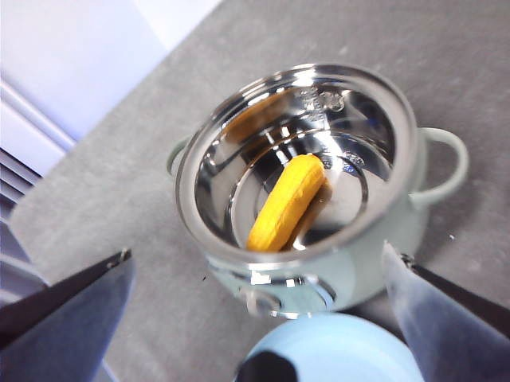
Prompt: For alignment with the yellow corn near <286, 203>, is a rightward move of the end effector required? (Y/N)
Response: Y

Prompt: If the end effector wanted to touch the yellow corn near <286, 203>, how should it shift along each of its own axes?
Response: 1.0 inches right; 2.9 inches down; 8.7 inches forward

